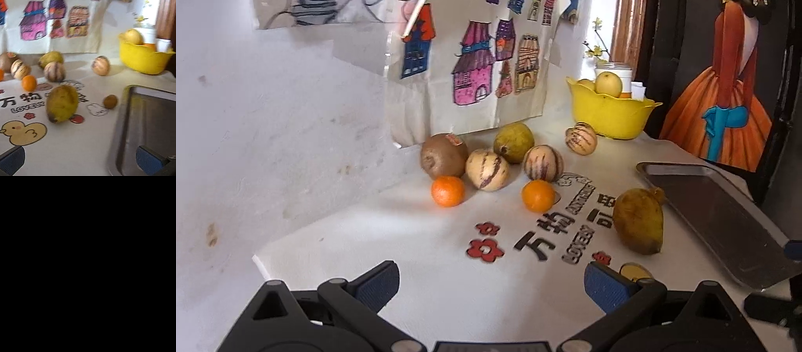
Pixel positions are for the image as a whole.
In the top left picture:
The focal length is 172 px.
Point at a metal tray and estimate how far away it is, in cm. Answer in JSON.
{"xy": [165, 126], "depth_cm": 30.3}
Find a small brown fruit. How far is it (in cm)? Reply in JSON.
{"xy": [110, 101], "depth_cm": 32.7}
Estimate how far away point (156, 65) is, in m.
0.51
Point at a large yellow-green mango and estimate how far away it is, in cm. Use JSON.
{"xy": [61, 103], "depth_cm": 25.7}
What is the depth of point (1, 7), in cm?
33.9
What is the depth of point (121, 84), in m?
0.44
